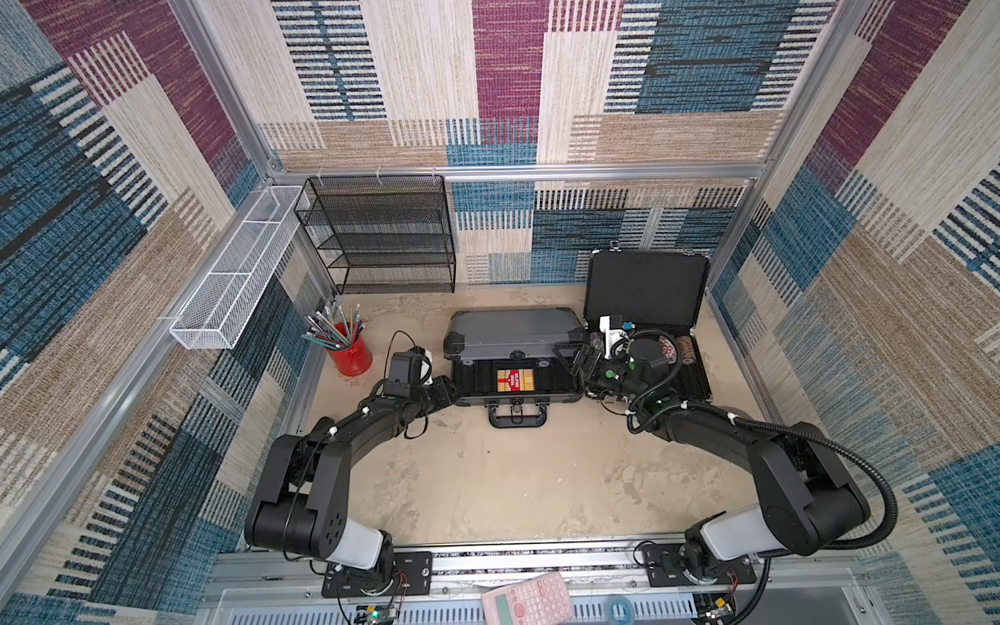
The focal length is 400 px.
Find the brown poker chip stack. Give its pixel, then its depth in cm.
(686, 355), 101.3 cm
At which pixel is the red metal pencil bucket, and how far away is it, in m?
(355, 359), 0.979 m
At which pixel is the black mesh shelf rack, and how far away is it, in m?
(374, 234), 1.121 m
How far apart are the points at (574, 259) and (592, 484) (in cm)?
64.9
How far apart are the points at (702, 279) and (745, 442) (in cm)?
60.6
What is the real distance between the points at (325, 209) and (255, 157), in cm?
17.7
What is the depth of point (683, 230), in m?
1.13
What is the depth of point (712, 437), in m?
0.57
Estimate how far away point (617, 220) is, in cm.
110.6
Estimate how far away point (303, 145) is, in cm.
91.0
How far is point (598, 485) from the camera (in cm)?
85.3
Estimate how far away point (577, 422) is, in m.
0.94
